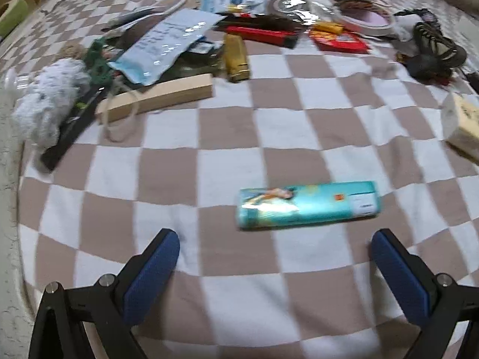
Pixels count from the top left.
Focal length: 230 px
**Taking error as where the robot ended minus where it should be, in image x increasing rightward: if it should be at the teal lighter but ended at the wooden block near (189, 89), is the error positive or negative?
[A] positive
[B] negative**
B

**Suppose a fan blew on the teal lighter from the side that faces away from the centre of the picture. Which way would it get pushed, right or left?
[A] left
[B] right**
A

